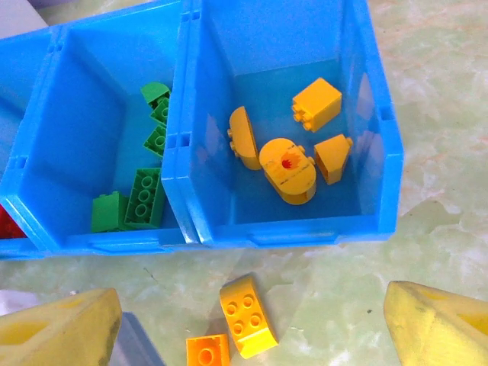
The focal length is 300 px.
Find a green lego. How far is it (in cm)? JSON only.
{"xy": [148, 196], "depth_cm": 32.4}
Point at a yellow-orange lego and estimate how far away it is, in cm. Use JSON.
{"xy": [290, 171], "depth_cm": 27.7}
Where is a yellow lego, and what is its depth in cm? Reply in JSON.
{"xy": [316, 106], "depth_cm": 29.8}
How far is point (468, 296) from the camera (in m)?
0.238
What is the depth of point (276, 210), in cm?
30.0
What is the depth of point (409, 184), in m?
0.282
